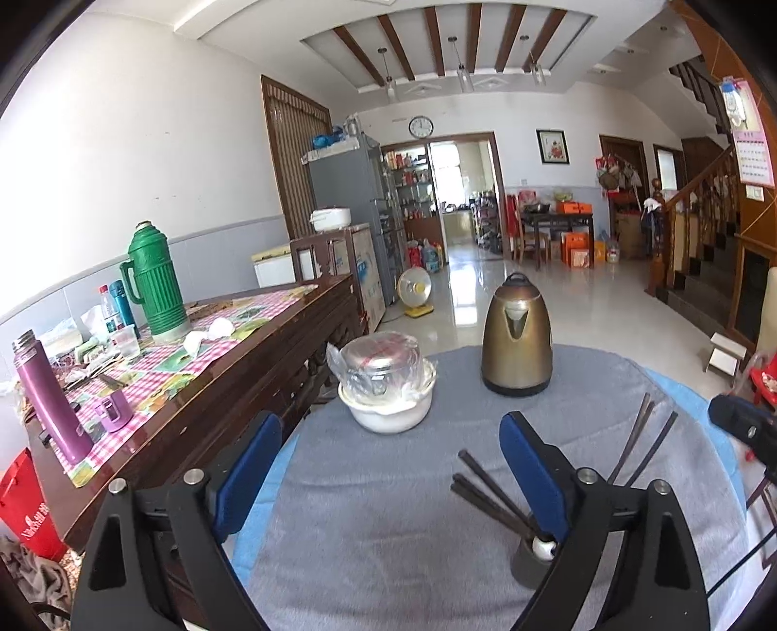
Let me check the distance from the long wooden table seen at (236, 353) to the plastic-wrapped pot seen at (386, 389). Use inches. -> 10.4 inches
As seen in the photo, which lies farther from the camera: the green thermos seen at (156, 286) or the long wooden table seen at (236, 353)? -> The green thermos
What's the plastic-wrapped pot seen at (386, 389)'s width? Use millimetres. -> 146 millimetres
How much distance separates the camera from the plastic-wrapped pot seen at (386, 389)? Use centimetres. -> 47.0 centimetres
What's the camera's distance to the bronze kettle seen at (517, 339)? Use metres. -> 0.495 metres
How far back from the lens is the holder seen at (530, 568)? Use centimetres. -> 19.6 centimetres
